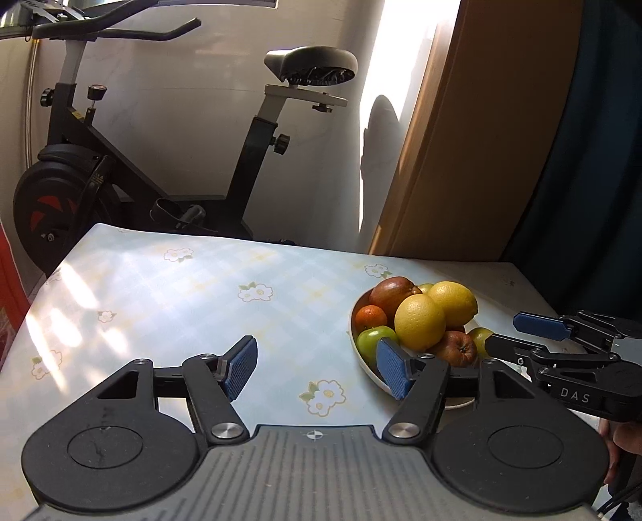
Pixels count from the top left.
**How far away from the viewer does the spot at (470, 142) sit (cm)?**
42.8

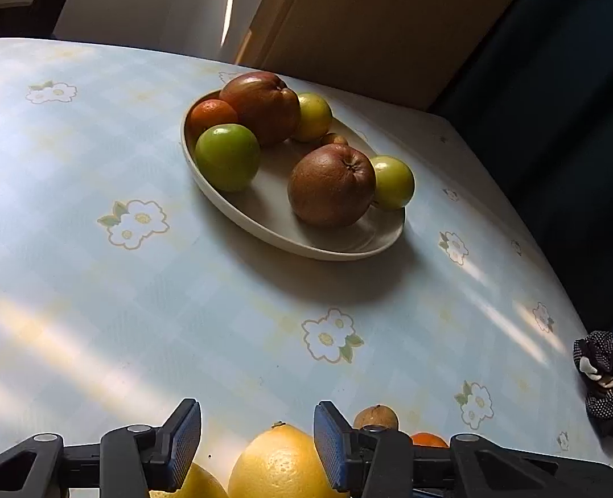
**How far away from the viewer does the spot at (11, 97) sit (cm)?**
27.2

